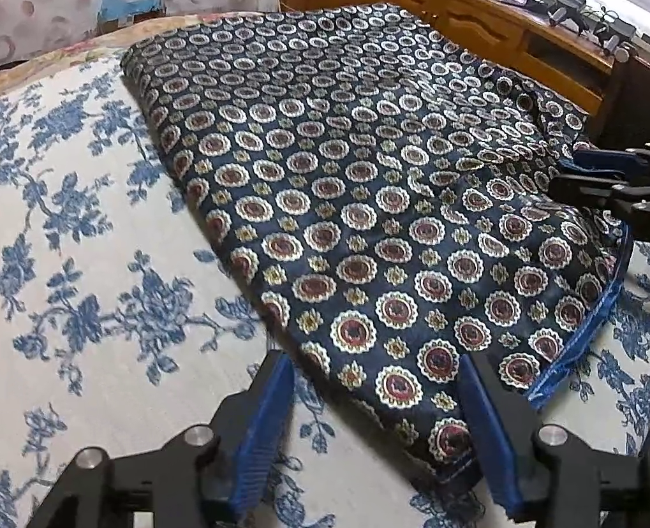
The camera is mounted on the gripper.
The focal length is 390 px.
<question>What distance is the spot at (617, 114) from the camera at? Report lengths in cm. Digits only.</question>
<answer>59.1</answer>
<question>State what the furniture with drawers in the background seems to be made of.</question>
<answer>It seems to be made of brown wood.</answer>
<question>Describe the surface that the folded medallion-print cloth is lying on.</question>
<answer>It is lying on what looks like a bed covered with a floral sheet.</answer>
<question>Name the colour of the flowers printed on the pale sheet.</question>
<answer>Blue</answer>
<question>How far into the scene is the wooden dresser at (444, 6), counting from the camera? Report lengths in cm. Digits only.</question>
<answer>118.3</answer>
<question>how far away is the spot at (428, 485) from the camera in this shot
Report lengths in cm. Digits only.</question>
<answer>11.6</answer>
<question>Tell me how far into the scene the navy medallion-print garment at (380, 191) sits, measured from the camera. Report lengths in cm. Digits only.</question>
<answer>18.6</answer>
